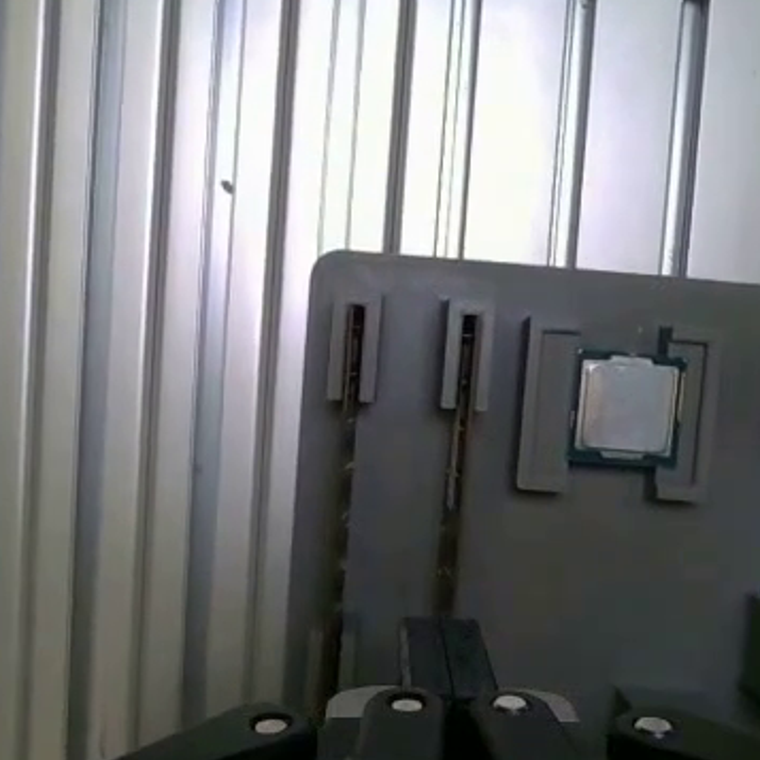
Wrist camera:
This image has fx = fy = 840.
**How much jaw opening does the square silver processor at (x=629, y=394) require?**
Approximately 0.033 m.

